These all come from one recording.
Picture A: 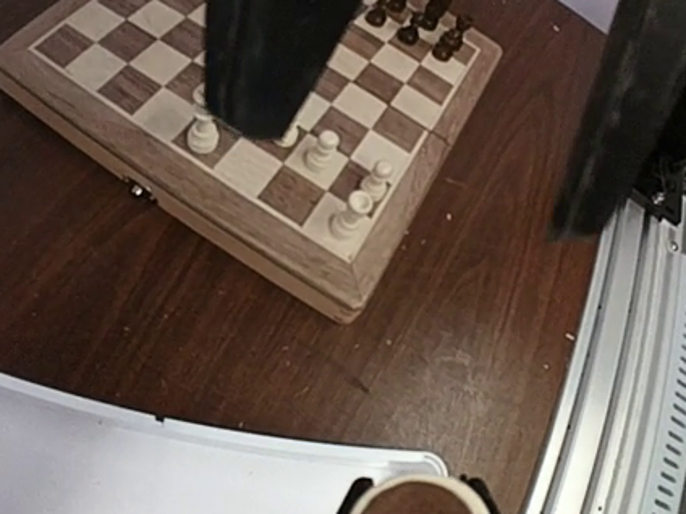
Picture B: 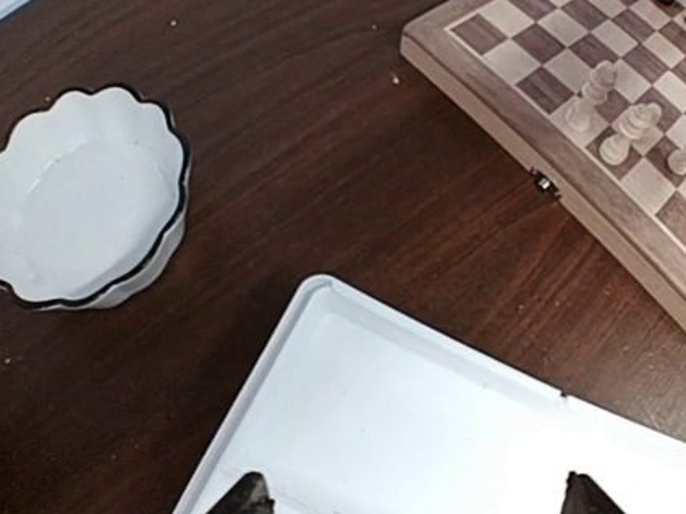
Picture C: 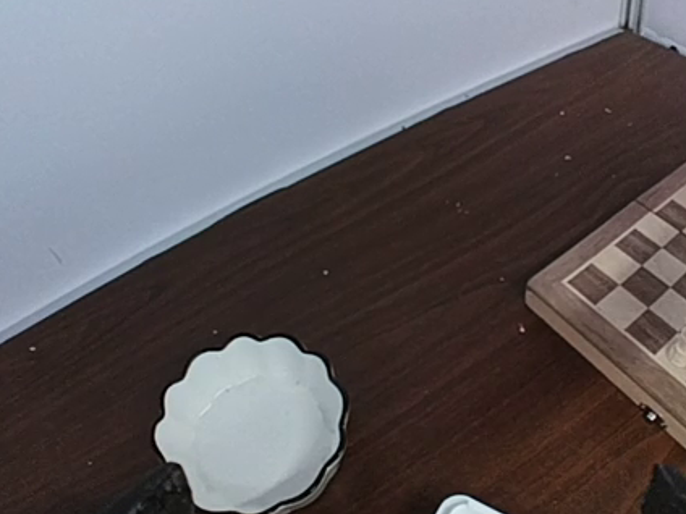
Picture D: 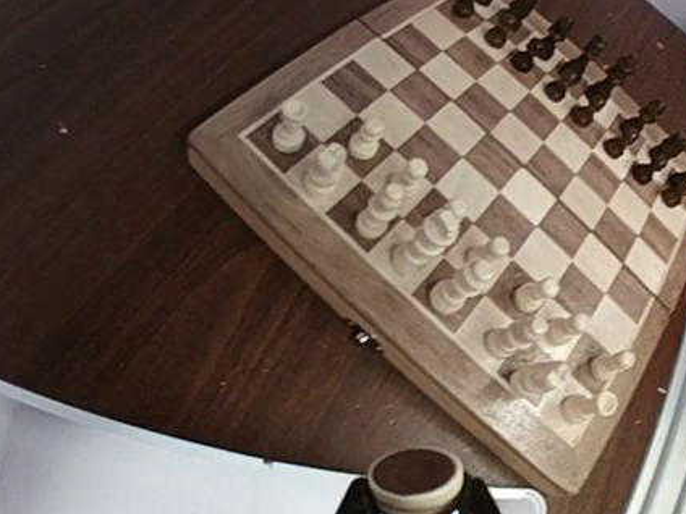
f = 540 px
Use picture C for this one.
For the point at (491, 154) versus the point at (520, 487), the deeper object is the point at (491, 154).
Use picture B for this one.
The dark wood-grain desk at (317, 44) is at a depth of 36.8 cm.
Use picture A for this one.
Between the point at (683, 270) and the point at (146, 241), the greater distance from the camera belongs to the point at (683, 270).
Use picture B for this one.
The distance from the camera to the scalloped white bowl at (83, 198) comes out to 31.6 cm.
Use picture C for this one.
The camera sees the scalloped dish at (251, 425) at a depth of 38.8 cm.
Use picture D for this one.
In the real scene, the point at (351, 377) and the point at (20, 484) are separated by 18.1 cm, point to point.
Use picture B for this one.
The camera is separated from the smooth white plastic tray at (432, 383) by 27.9 cm.
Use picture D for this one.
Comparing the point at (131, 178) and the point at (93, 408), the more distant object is the point at (131, 178).
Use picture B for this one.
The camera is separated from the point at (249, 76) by 35.8 cm.
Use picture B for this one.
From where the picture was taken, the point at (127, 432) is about 27.3 cm away.
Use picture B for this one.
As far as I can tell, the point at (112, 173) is 32.1 cm from the camera.
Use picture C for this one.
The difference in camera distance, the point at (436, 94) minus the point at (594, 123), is 9.2 cm.
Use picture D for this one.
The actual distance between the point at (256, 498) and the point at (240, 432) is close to 3.4 cm.
